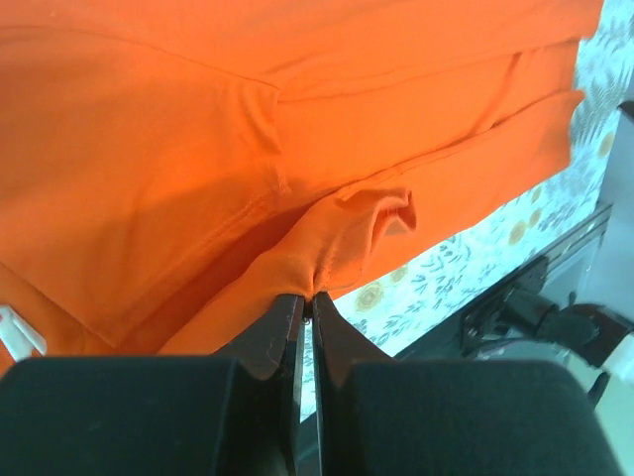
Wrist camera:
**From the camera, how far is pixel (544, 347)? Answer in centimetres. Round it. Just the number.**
77

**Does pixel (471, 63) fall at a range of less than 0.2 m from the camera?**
no

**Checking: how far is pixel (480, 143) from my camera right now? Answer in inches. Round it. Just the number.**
15

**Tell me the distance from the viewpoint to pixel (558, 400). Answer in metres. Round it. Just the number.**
0.03

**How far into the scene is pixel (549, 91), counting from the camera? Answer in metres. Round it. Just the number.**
0.43

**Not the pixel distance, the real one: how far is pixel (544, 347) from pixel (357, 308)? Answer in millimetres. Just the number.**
588

